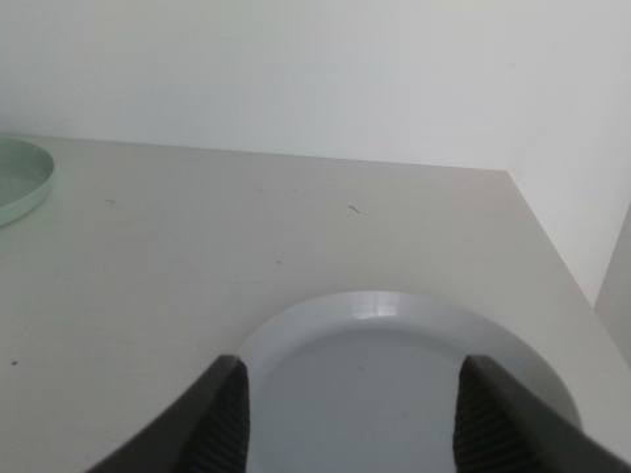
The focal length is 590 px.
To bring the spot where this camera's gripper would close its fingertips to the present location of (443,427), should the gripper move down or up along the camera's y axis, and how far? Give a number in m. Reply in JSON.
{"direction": "down", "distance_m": 0.071}

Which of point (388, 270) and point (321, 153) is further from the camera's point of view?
point (321, 153)

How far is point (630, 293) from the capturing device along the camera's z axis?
2.207ft

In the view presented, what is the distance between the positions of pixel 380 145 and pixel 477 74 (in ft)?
0.41

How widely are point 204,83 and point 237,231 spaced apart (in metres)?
0.20

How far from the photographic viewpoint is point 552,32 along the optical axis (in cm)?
58.4

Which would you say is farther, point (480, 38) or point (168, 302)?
point (480, 38)

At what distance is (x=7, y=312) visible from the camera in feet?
1.28

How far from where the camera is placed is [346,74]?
2.006 ft

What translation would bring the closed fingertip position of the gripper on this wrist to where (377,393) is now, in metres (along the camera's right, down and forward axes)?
(0.027, 0.058, 0.218)

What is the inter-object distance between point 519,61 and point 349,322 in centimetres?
36.6

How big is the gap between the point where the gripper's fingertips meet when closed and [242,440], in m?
0.03

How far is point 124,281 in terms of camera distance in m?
0.43

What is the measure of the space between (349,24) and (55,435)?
450 millimetres

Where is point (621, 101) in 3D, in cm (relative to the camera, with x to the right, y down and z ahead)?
(31.9, -14.0, 61.7)

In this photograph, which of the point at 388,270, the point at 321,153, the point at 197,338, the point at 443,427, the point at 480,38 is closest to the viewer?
the point at 443,427

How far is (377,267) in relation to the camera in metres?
0.47

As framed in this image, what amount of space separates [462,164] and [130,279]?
0.39m

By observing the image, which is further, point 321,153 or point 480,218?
point 321,153

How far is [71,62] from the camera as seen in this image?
2.027 ft

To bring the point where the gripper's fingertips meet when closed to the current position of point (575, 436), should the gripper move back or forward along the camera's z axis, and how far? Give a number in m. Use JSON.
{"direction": "back", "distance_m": 0.034}

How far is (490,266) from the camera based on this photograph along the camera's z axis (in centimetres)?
47.8

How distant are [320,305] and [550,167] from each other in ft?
1.30

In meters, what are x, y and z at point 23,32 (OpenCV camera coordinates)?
(-0.293, -0.205, 0.604)

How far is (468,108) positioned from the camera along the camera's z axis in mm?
626

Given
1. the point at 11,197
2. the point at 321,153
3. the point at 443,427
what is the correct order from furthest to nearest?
the point at 321,153
the point at 11,197
the point at 443,427

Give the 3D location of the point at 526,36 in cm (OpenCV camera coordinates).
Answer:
(20.8, -19.8, 58.6)
